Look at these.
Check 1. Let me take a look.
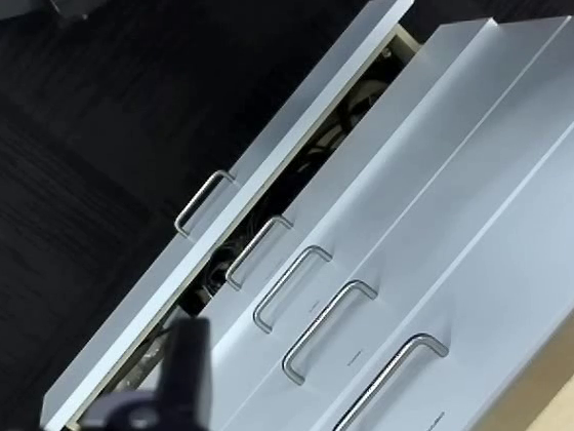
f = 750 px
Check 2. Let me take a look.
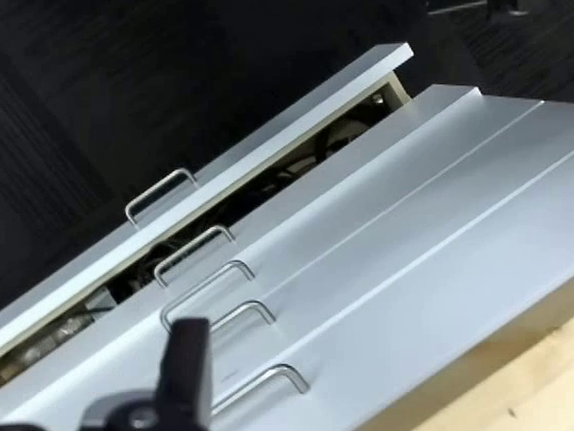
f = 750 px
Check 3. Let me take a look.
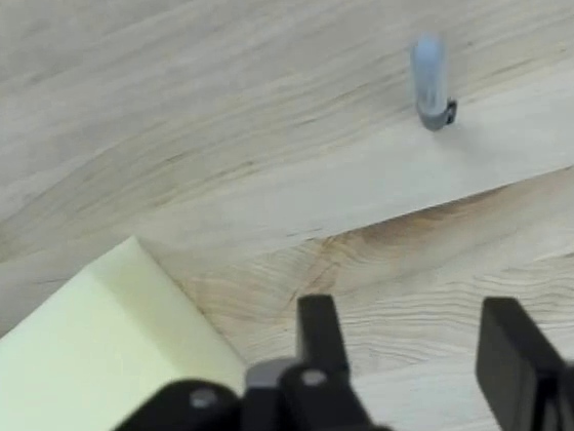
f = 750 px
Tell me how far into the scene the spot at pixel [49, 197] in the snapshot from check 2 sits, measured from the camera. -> Looks like 121.2 cm.
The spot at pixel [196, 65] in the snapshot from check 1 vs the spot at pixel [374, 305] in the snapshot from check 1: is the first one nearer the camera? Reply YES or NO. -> NO
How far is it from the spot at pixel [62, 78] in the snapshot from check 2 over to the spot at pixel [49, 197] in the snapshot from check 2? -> Straight line: 18.9 cm.
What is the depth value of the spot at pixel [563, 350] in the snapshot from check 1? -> Around 44.9 cm.
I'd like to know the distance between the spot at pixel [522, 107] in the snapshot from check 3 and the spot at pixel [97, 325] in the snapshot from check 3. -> About 23.3 cm, straight-line.
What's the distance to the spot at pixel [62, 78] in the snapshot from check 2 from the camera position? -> Depth: 118.1 cm.
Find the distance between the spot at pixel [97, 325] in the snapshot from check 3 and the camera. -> About 38.7 cm from the camera.
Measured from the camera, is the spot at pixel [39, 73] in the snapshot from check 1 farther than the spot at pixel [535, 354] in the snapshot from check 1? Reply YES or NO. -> YES
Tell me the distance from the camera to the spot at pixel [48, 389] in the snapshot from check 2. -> It's roughly 87.1 cm from the lens.
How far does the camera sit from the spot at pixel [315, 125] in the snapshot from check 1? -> I'd say 103.1 cm.
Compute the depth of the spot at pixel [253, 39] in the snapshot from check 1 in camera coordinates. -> I'd say 123.0 cm.
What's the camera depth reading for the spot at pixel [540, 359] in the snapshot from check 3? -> Close to 13.9 cm.
